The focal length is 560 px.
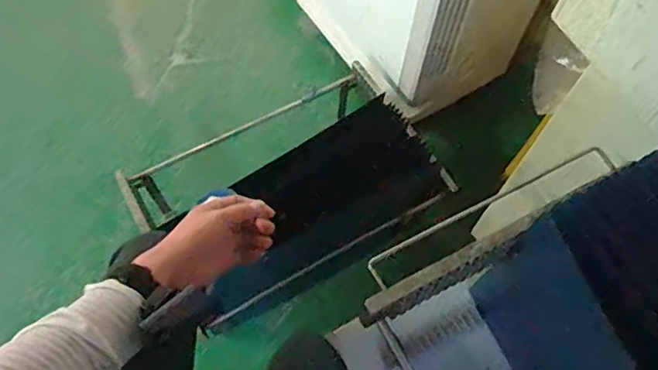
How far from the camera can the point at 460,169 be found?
1532 millimetres

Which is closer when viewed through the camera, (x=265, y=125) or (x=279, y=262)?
(x=279, y=262)

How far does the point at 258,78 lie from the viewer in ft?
5.66

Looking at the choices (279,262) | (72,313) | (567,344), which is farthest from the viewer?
(279,262)

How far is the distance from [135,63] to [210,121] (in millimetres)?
277

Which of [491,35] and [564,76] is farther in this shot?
[491,35]

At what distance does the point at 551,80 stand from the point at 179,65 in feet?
3.70

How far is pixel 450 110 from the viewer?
1531 millimetres

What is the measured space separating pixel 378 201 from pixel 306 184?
19.0cm

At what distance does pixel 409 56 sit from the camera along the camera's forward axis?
4.395 feet

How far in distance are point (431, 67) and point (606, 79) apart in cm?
63.7

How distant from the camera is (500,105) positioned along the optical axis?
4.890 feet

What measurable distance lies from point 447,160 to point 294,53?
0.60 meters

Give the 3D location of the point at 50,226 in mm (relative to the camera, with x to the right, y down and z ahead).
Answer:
(-770, 115, 1542)

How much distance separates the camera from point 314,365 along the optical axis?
2.531 ft

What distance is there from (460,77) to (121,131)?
0.97 meters

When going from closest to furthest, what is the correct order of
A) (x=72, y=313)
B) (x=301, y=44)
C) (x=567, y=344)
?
(x=72, y=313) → (x=567, y=344) → (x=301, y=44)

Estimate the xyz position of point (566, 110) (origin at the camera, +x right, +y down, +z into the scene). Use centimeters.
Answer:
(35.0, -11.0, 82.2)

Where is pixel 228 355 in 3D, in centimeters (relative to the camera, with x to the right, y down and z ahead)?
(-24.5, 41.7, 136.3)

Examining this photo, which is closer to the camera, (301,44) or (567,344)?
(567,344)

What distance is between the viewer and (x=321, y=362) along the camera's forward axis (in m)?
0.77

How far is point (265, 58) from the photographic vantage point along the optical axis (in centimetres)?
183.6

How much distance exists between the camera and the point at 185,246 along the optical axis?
585mm
